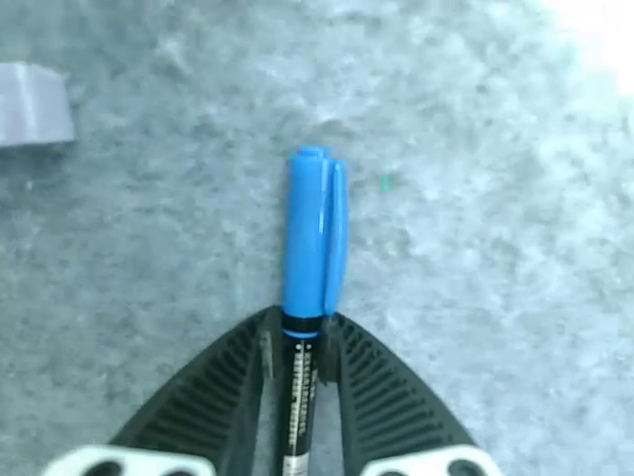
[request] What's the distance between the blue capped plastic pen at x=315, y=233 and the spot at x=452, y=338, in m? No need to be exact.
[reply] 0.05 m
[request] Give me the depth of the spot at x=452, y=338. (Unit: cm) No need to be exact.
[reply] 12 cm
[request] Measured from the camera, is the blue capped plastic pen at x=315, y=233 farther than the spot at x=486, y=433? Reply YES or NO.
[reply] NO
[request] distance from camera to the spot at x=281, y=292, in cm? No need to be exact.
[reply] 12 cm
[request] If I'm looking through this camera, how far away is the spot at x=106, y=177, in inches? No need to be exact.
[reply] 4 in
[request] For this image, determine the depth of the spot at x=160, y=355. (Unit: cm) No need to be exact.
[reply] 12 cm
